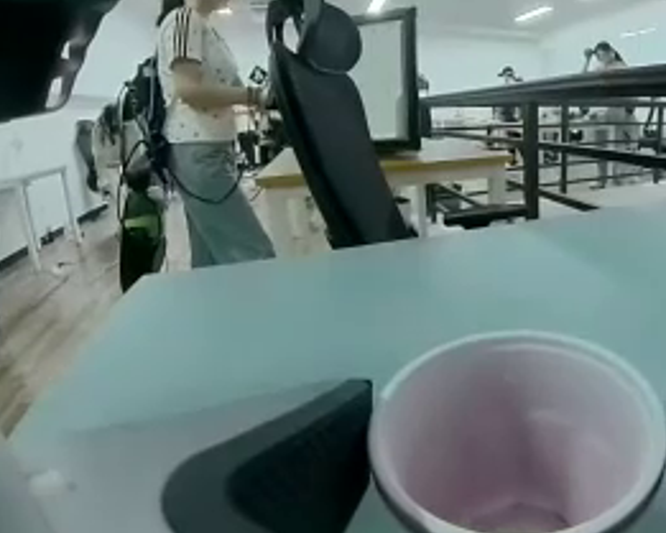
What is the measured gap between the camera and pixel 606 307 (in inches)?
10.36

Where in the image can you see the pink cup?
(521,465)

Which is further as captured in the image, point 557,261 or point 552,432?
point 557,261

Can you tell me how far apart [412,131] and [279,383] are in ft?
3.465

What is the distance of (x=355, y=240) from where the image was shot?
0.560 m

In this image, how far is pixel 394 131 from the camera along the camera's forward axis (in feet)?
3.910

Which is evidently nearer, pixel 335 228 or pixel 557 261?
pixel 557 261

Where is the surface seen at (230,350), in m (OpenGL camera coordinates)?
(-0.083, -0.067, -0.339)

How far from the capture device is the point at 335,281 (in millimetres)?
424

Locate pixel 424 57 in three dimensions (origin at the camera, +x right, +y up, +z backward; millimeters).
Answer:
(1308, 3513, -5938)

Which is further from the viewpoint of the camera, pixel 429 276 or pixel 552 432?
pixel 429 276

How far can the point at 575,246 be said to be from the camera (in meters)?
0.387

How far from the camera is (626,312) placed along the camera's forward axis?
0.247 m

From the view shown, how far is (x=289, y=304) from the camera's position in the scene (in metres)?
0.394

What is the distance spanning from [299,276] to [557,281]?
0.894 ft

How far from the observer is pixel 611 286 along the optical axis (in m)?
0.287

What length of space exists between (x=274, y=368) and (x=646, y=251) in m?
0.394

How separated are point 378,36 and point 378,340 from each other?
1.130m
